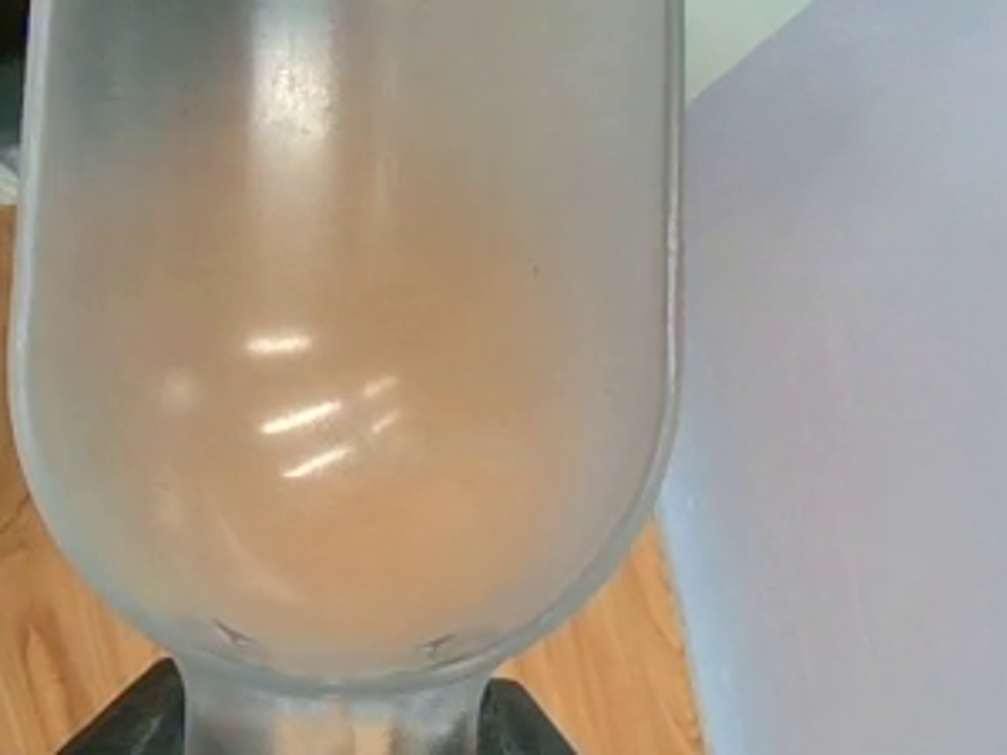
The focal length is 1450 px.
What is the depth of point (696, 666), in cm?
73.2
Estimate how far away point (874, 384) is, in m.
0.651
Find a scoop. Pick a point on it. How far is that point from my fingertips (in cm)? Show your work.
Where the fingertips would meet: at (334, 693), depth ≈ 14.9 cm
Scoop: at (340, 293), depth ≈ 12.8 cm
Ahead = object depth - fingertip depth = 12.8 - 14.9 = -2.1 cm
Right of the fingertips ≈ 0.1 cm
Down from the fingertips ≈ -3.8 cm
Distance = √(ahead² + right² + down²) = √((-2.1)² + 0.1² + (-3.8)²) = 4.3 cm
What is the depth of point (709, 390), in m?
0.713
